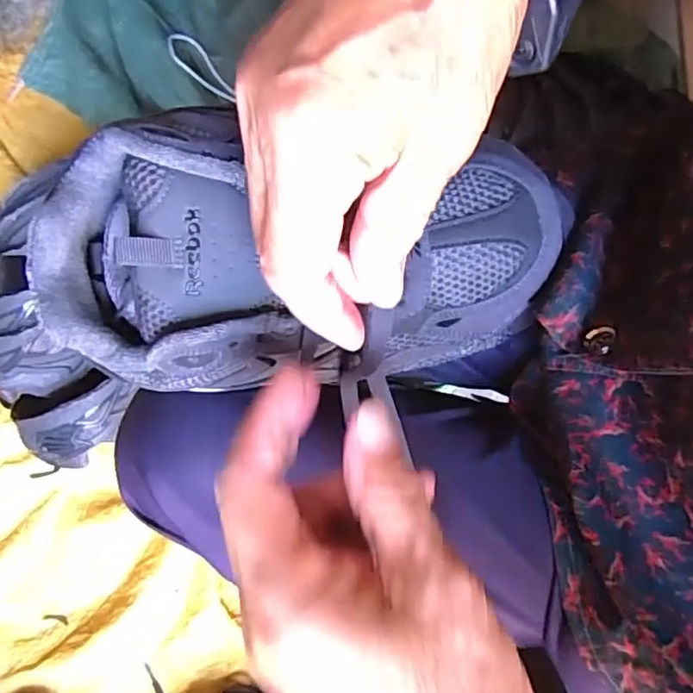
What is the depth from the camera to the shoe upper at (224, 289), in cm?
27.4
